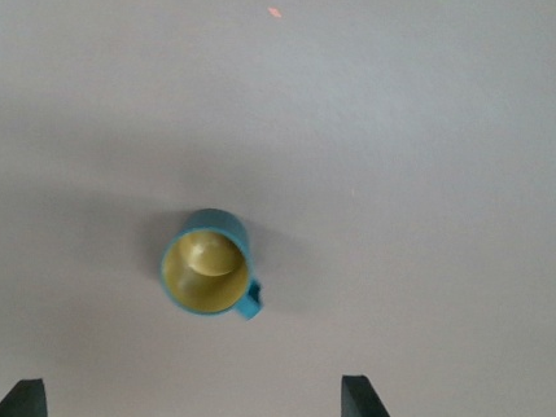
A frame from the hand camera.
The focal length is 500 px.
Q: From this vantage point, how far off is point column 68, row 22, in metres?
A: approximately 0.478 metres
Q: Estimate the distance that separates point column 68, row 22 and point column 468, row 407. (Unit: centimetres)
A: approximately 58.8 centimetres
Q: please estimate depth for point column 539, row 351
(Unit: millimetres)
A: approximately 562 millimetres
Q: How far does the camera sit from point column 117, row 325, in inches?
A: approximately 21.3 inches
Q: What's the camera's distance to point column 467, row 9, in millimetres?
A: approximately 494 millimetres
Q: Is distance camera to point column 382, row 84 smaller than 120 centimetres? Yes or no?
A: yes
